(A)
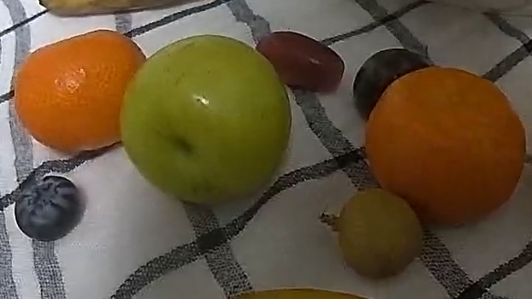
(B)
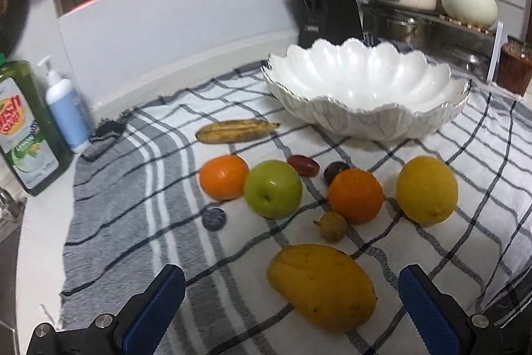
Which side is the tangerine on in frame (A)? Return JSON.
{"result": "left"}
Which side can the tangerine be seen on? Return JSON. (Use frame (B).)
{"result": "right"}
